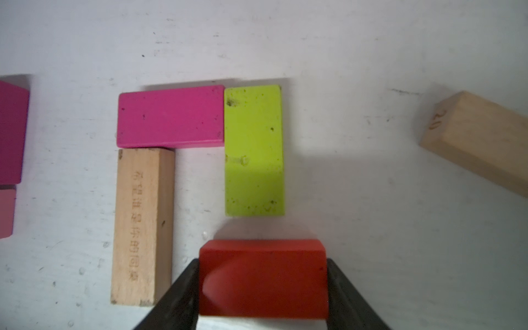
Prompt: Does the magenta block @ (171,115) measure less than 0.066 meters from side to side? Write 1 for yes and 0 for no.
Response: 1

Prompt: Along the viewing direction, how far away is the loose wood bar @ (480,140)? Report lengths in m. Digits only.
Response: 0.083

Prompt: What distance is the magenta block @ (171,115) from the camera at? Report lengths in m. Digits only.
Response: 0.098

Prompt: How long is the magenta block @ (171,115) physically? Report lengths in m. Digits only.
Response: 0.059

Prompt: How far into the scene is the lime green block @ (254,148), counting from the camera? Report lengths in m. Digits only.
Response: 0.092

